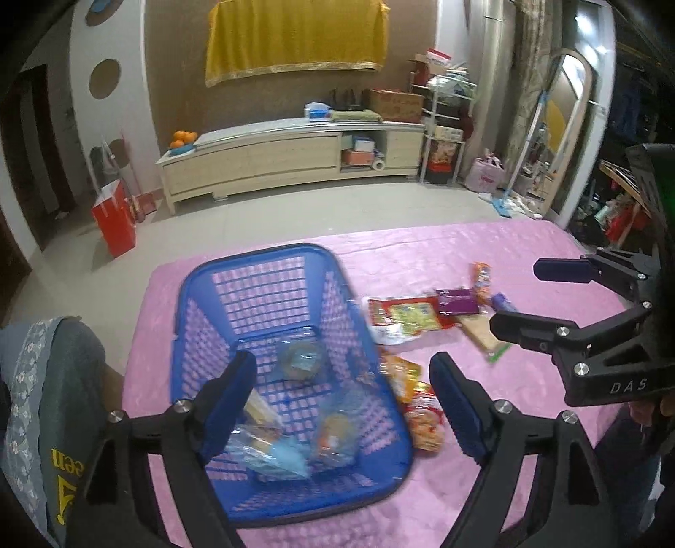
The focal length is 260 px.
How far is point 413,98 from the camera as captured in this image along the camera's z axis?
132.3 cm

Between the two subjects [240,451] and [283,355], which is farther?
[283,355]

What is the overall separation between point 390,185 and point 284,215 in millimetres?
756

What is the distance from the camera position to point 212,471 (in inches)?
6.33

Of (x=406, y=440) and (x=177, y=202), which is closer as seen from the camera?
(x=406, y=440)

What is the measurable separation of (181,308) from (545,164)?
3470 millimetres

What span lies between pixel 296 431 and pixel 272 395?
0.185 feet

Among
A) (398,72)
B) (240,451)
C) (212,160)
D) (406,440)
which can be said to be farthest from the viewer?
(398,72)

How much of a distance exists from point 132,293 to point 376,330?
1.20m

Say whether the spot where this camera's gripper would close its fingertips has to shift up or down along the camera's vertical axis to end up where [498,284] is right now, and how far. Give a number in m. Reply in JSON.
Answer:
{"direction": "up", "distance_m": 0.032}

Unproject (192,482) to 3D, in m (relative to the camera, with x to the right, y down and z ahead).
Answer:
(-0.036, 0.048, 0.040)

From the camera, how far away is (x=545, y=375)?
302 mm

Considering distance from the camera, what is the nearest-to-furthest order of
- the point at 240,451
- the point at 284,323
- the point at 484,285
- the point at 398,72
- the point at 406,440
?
the point at 406,440 → the point at 240,451 → the point at 284,323 → the point at 484,285 → the point at 398,72

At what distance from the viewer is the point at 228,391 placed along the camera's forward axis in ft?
0.27

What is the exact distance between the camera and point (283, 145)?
1319 millimetres

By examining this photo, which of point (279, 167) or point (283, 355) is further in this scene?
point (279, 167)

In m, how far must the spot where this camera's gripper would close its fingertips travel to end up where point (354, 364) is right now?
0.12

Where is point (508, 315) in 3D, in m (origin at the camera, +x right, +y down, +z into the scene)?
(0.092, 0.018, 0.121)

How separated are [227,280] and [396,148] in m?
1.60

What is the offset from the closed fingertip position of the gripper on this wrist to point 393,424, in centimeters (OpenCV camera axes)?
(3.8, 6.7, 3.4)

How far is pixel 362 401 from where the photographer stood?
219mm

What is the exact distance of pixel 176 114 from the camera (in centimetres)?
120.2

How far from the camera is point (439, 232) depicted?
1.779 ft

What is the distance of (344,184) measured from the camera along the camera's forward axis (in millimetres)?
1610

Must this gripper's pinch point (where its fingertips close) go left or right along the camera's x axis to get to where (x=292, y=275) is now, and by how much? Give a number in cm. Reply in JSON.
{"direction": "left", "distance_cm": 5.9}

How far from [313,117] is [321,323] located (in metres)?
1.43

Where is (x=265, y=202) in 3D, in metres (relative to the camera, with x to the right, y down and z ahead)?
(-0.451, -0.473, 1.433)
